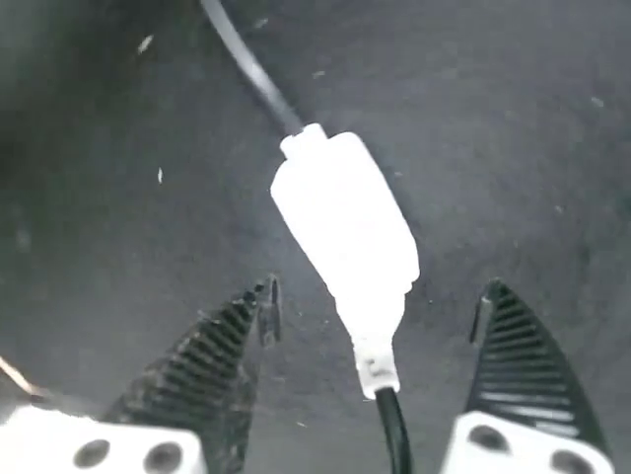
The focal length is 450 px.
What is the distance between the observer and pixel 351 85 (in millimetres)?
131

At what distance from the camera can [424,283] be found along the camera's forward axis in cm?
16.5

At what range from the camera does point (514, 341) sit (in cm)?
9.7

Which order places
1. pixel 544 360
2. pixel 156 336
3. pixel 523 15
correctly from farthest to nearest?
pixel 156 336, pixel 523 15, pixel 544 360

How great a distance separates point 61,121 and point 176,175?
39 millimetres

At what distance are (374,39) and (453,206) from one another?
0.06m

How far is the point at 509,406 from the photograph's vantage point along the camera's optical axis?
0.08 m

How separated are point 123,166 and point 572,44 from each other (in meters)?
0.14

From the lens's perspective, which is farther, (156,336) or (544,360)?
(156,336)

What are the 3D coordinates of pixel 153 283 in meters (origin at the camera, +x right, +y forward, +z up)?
(-0.061, 0.176, -0.021)

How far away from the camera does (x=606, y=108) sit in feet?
0.42

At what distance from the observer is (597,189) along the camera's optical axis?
141 millimetres

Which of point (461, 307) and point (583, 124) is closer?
point (583, 124)

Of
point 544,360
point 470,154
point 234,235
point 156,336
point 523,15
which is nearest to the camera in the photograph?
point 544,360

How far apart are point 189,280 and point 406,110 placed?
102 mm

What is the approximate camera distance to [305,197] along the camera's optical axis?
5.35 inches

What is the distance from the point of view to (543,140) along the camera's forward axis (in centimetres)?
13.5

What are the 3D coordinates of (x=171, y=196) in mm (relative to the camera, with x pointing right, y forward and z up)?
(-48, 155, 12)

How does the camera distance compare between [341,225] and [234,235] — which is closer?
[341,225]

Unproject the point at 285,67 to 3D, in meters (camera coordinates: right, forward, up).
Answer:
(-0.007, 0.130, 0.047)

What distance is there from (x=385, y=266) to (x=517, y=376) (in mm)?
57

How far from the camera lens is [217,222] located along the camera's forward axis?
15.9 cm

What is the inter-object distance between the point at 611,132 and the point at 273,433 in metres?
0.19
